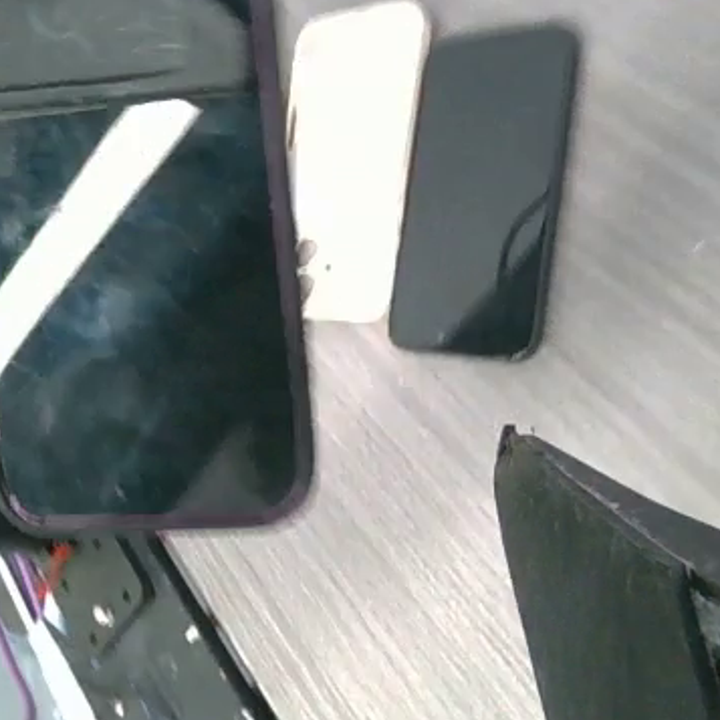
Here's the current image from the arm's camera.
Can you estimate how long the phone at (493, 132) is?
It measures roughly 14.4 centimeters.
